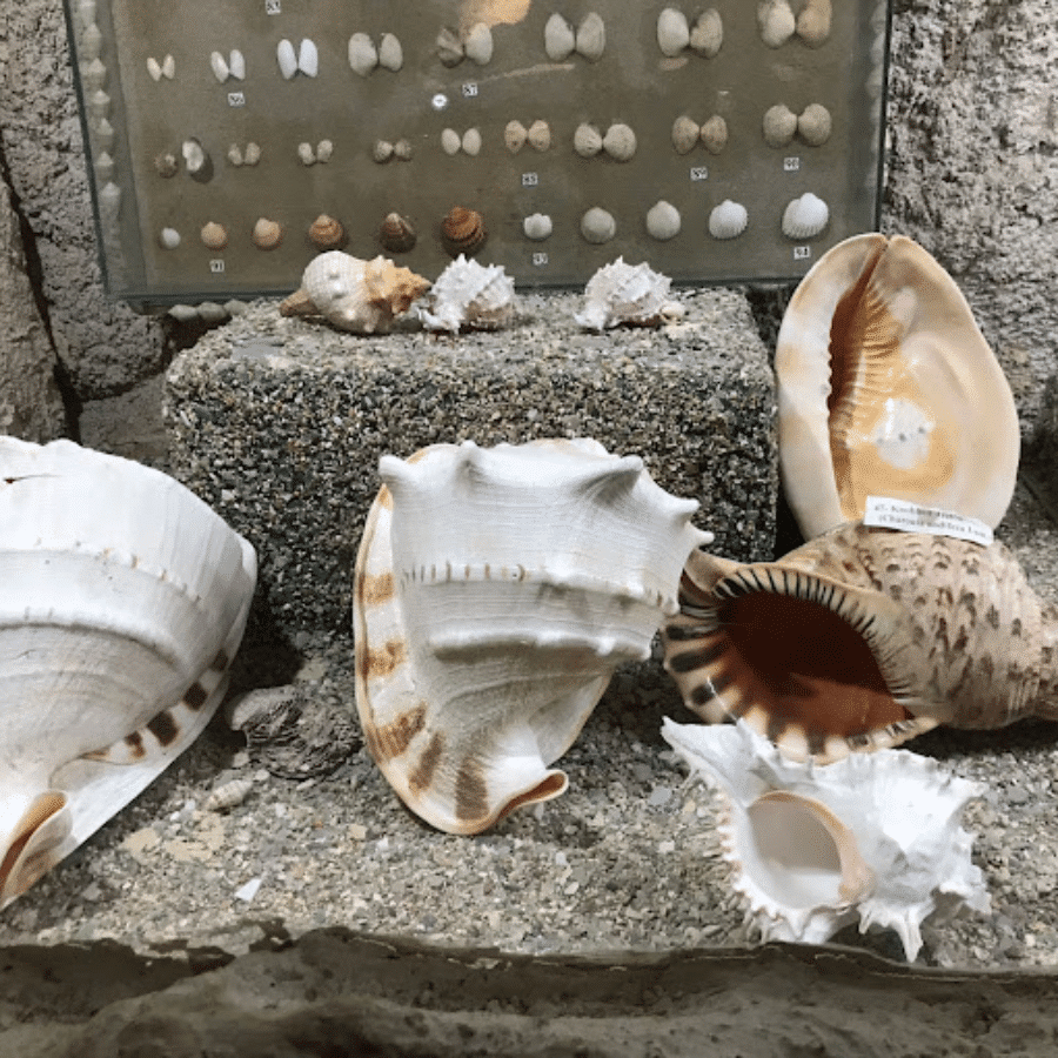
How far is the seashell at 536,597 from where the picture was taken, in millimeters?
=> 890 millimeters.
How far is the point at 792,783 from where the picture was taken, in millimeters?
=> 834 millimeters.
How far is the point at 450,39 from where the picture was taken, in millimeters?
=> 1100 millimeters.
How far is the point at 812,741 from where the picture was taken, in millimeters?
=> 996 millimeters.
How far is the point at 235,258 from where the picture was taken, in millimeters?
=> 1179 millimeters.
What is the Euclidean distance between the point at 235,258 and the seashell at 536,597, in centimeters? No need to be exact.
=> 41 centimeters.
